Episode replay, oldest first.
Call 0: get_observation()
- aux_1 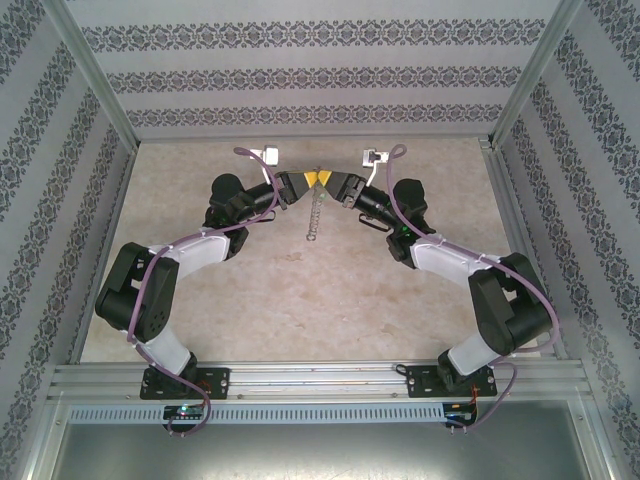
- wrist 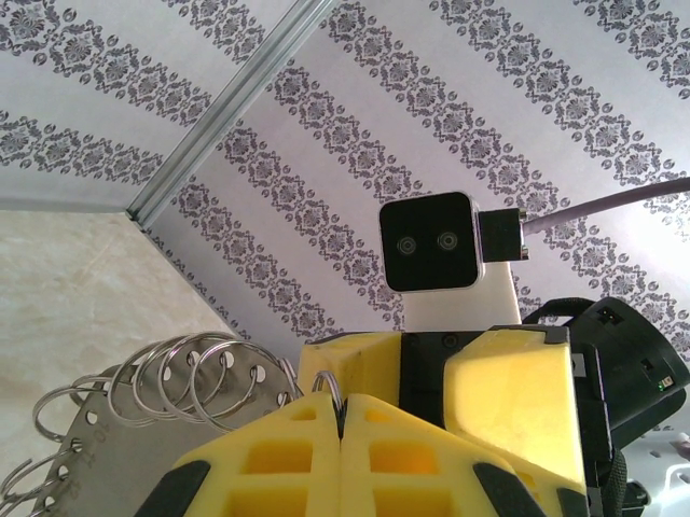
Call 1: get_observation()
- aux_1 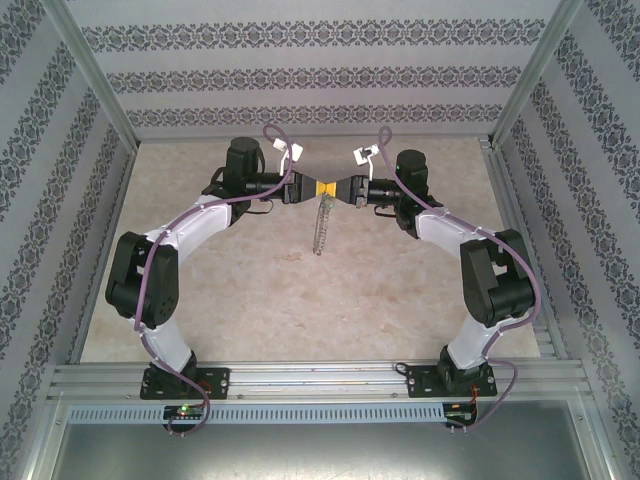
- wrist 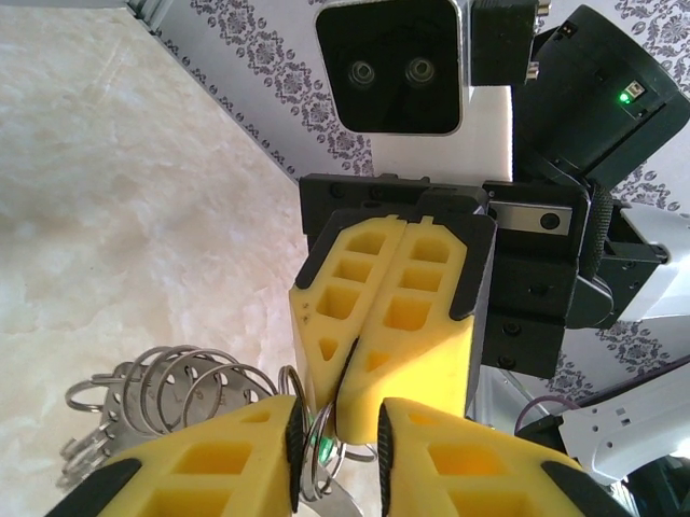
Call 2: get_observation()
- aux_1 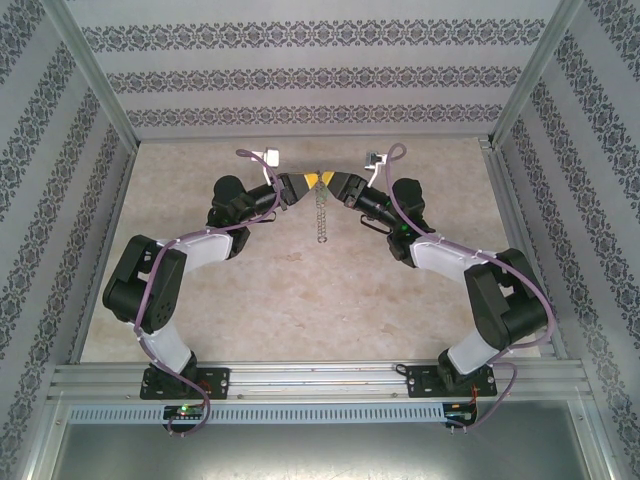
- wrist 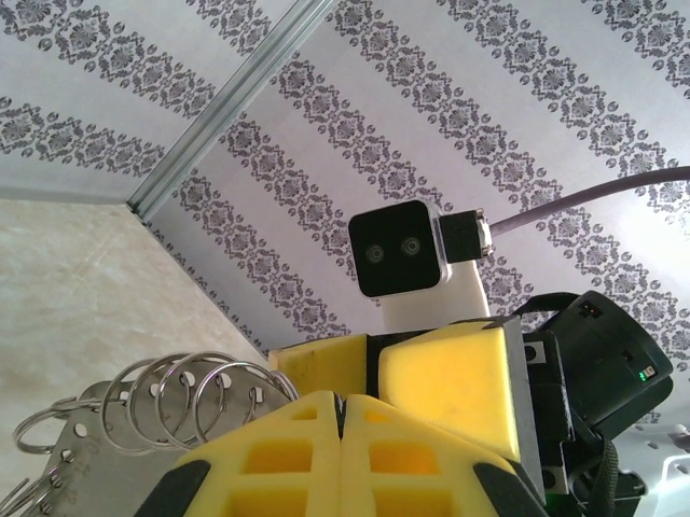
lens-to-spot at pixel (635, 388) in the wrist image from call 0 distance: 20.5 centimetres
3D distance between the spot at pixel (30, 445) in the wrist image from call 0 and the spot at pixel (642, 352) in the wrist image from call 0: 41.7 centimetres
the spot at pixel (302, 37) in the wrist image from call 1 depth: 61.9 centimetres
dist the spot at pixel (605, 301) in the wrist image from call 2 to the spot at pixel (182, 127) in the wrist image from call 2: 67.7 centimetres
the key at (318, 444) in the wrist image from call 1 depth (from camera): 9.4 centimetres
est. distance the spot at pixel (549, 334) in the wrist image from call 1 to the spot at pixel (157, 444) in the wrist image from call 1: 13.1 centimetres
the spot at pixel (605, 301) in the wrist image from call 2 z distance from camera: 22.1 centimetres
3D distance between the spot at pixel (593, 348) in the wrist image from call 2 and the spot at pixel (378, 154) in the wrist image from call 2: 53.3 centimetres
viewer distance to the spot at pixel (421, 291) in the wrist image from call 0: 19.0 centimetres
